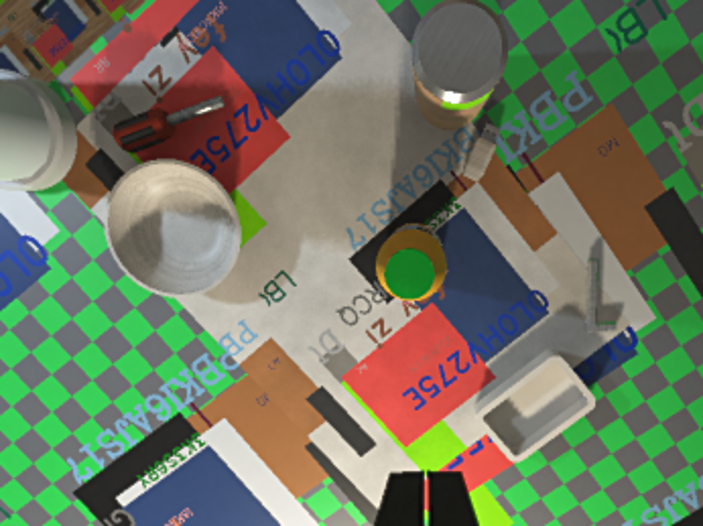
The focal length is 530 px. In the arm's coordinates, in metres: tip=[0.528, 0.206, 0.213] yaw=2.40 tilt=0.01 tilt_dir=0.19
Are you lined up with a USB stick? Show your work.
USB stick: pixel (480, 153)
Where the gripper would land: (426, 296)
Offset right in the picture ≈ 0.044 m
Offset up in the picture ≈ 0.097 m
Picture right, in the arm's axes = (cos(yaw), sin(yaw)) = (cos(2.40), sin(2.40)) = (-0.737, 0.675)
Picture up, in the arm's axes = (-sin(yaw), cos(yaw)) = (-0.675, -0.737)
Move = offset right · picture right + offset up · picture up = 0.044 · (-0.737, 0.675) + 0.097 · (-0.675, -0.737) = (-0.098, -0.042) m
Target = tip + move = (0.528, 0.206) + (-0.098, -0.042) = (0.430, 0.164) m
Length of the move = √((-0.098)² + (-0.042)²) = 0.107 m
Lined up (within 0.02 m)? 0.107 ≥ 0.02, so no
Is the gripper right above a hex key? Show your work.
Hex key: pixel (592, 303)
Where the gripper would land: (426, 296)
Offset right in the picture ≈ 0.139 m
Offset up in the picture ≈ -0.024 m
Picture right, in the arm's axes = (cos(yaw), sin(yaw)) = (cos(2.40), sin(2.40)) = (-0.737, 0.675)
Picture up, in the arm's axes = (-sin(yaw), cos(yaw)) = (-0.675, -0.737)
Move = offset right · picture right + offset up · picture up = 0.139 · (-0.737, 0.675) + (-0.024) · (-0.675, -0.737) = (-0.086, 0.112) m
Target = tip + move = (0.528, 0.206) + (-0.086, 0.112) = (0.442, 0.318) m
Length of the move = √((-0.086)² + 0.112²) = 0.141 m
Lined up (within 0.02 m)? 0.141 ≥ 0.02, so no
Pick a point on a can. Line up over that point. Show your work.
Can: pixel (458, 61)
Where the gripper would land: (426, 296)
Offset right in the picture ≈ 0.019 m
Offset up in the picture ≈ 0.136 m
Picture right, in the arm's axes = (cos(yaw), sin(yaw)) = (cos(2.40), sin(2.40)) = (-0.737, 0.675)
Picture up, in the arm's axes = (-sin(yaw), cos(yaw)) = (-0.675, -0.737)
Move = offset right · picture right + offset up · picture up = 0.019 · (-0.737, 0.675) + 0.136 · (-0.675, -0.737) = (-0.106, -0.087) m
Target = tip + move = (0.528, 0.206) + (-0.106, -0.087) = (0.422, 0.119) m
Length of the move = √((-0.106)² + (-0.087)²) = 0.137 m
Lined up already (within 0.02 m)? 0.137 ≥ 0.02, so no
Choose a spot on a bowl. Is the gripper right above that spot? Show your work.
Bowl: pixel (171, 228)
Where the gripper would land: (426, 296)
Offset right in the picture ≈ -0.209 m
Offset up in the picture ≈ 0.042 m
Picture right, in the arm's axes = (cos(yaw), sin(yaw)) = (cos(2.40), sin(2.40)) = (-0.737, 0.675)
Picture up, in the arm's axes = (-sin(yaw), cos(yaw)) = (-0.675, -0.737)
Move = offset right · picture right + offset up · picture up = -0.209 · (-0.737, 0.675) + 0.042 · (-0.675, -0.737) = (0.126, -0.172) m
Target = tip + move = (0.528, 0.206) + (0.126, -0.172) = (0.654, 0.034) m
Length of the move = √(0.126² + (-0.172)²) = 0.213 m
Lined up (within 0.02 m)? 0.213 ≥ 0.02, so no
